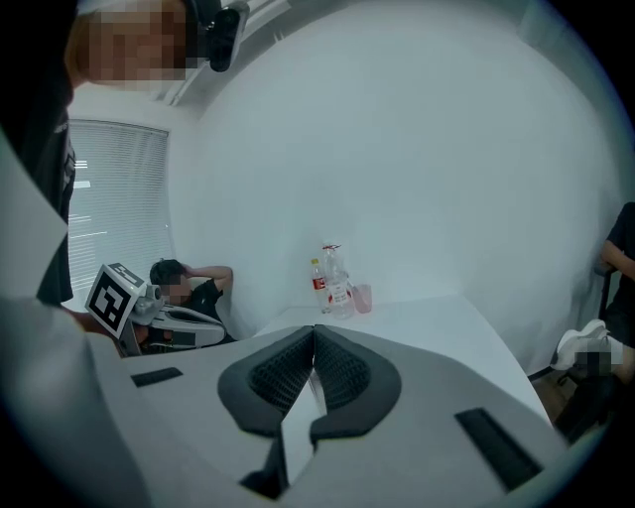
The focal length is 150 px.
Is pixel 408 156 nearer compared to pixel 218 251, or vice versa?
pixel 408 156

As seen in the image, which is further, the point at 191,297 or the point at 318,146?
the point at 191,297

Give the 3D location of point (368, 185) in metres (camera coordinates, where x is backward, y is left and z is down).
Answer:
(-0.515, -0.197, -0.247)

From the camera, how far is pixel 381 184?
1.624ft

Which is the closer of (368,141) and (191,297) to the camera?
(368,141)

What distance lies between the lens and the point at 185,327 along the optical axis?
14.4 cm

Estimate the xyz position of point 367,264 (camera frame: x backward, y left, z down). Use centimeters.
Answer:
(-56.4, -20.2, 5.0)

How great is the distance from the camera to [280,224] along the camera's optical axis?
700 mm

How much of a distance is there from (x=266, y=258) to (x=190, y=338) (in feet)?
2.079

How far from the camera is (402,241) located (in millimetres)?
499

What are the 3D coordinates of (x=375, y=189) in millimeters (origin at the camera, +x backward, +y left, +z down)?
(-507, -220, -230)

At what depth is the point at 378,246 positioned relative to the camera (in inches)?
21.15

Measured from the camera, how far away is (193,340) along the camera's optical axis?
0.152 meters

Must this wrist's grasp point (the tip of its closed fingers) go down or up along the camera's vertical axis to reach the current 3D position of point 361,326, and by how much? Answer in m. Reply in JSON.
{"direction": "down", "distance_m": 0.201}

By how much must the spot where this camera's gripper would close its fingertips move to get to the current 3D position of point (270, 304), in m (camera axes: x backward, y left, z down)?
(-0.710, 0.253, 0.250)

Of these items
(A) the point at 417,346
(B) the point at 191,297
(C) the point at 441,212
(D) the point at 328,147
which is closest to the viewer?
(A) the point at 417,346

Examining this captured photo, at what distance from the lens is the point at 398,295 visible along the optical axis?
53.3 cm

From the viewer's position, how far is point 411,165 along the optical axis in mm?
438

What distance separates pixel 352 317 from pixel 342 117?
812mm

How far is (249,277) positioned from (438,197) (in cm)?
98.6

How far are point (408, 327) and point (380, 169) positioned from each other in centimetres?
54.5

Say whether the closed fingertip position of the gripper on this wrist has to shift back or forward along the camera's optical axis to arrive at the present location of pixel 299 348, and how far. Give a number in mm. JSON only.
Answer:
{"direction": "back", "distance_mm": 22}

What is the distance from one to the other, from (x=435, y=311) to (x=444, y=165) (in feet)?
1.660

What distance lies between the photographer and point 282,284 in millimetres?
755

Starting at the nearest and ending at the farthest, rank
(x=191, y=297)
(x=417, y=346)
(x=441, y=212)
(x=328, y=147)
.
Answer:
(x=417, y=346) < (x=441, y=212) < (x=328, y=147) < (x=191, y=297)

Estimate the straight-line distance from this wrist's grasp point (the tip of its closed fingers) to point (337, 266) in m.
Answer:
0.450

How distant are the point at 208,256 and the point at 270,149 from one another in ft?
2.920
